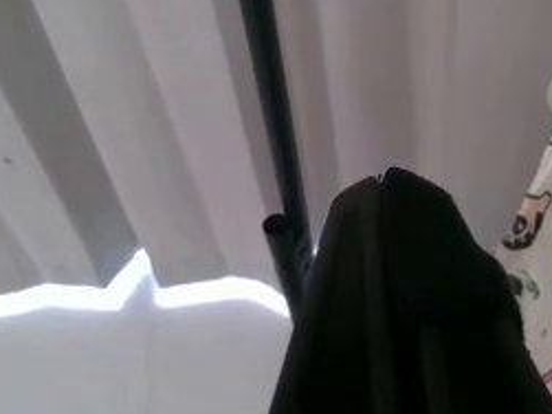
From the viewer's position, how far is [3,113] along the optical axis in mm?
1249

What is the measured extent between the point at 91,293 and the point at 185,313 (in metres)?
0.21

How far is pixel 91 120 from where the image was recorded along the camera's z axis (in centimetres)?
122.6

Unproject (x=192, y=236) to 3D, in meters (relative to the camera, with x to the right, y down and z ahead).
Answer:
(-0.167, 0.059, 1.444)

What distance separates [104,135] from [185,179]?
6.76 inches

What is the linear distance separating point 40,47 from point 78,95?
98 millimetres

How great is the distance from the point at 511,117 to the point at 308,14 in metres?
0.34

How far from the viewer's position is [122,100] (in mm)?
1199

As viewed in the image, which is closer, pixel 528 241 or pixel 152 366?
pixel 528 241

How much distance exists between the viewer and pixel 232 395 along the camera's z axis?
132.0 centimetres

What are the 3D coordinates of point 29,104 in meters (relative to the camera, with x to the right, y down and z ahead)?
(-0.415, -0.173, 1.239)

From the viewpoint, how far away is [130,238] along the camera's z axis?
1538mm

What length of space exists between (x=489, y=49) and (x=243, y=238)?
0.63 metres

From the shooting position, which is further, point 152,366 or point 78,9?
point 152,366

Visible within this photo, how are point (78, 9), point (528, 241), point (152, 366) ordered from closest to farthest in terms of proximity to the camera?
1. point (528, 241)
2. point (78, 9)
3. point (152, 366)

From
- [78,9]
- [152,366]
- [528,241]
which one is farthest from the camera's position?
[152,366]

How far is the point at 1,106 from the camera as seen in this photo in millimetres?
1238

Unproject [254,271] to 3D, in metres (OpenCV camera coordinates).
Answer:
(-0.046, 0.133, 1.480)

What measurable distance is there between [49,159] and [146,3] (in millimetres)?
404

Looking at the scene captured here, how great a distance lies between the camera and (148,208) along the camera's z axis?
4.523 ft

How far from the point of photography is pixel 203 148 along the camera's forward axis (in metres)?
1.25

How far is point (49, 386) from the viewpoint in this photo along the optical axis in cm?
138.5
